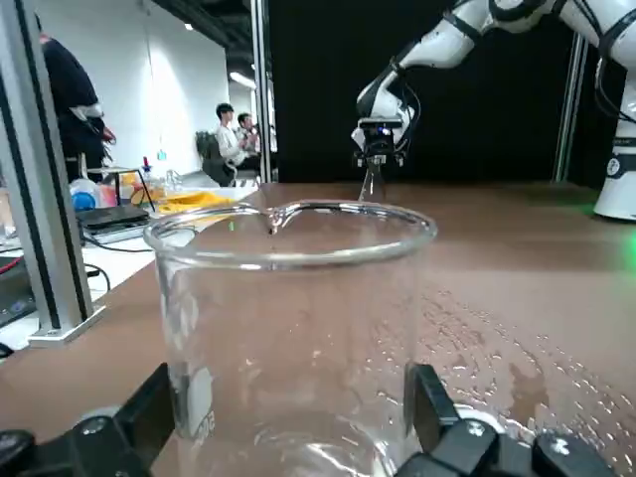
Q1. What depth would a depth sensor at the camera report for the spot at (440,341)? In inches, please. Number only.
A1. 16.0

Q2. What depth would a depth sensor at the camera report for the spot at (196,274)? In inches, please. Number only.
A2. 5.1

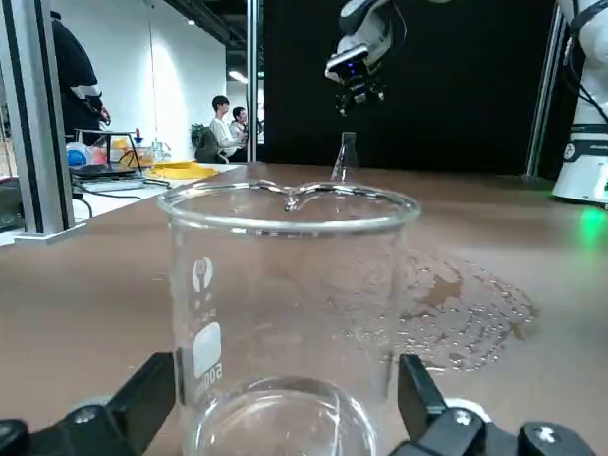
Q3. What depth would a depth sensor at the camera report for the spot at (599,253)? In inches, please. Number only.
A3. 19.7

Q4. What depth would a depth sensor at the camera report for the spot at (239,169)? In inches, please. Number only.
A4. 55.2

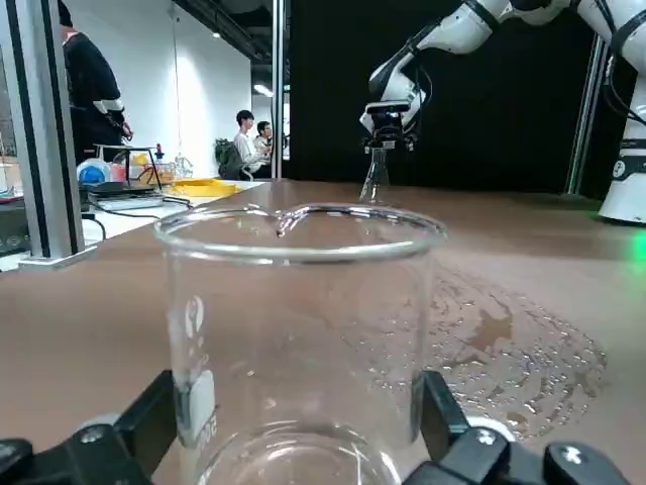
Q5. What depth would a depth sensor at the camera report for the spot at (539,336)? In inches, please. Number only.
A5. 12.6

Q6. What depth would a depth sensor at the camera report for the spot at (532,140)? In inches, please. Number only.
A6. 59.0

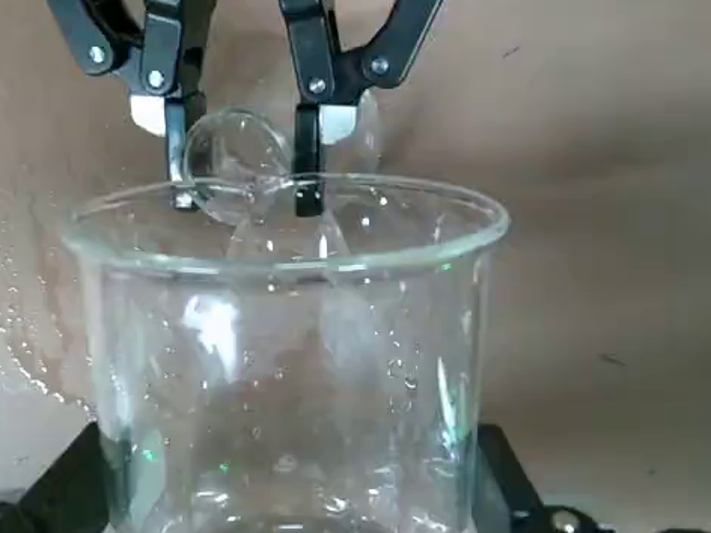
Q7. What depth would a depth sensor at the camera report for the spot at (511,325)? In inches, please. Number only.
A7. 14.8

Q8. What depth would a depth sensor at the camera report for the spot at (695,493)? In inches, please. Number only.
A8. 16.1

